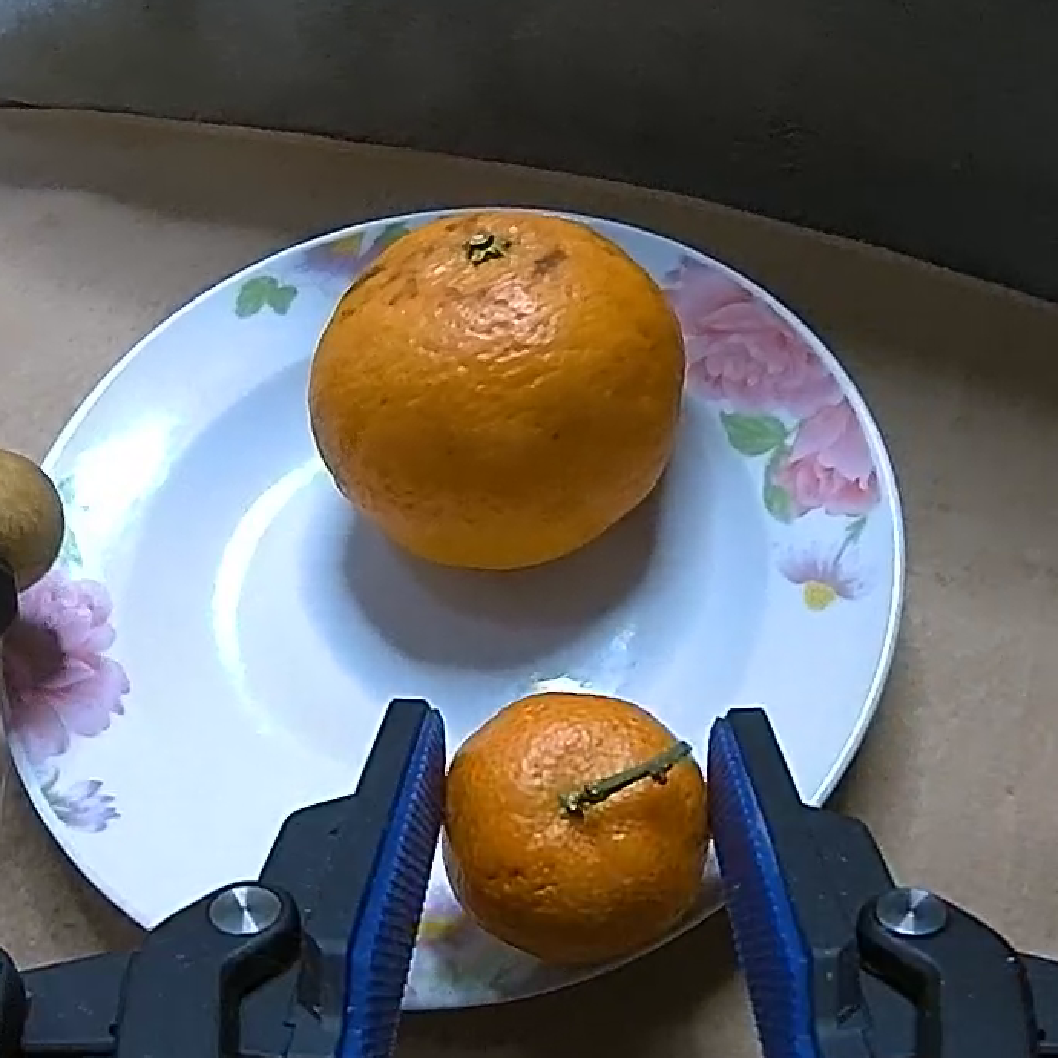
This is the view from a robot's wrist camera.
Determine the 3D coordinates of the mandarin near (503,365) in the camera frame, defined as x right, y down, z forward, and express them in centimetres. [-1.0, -2.1, 15.5]
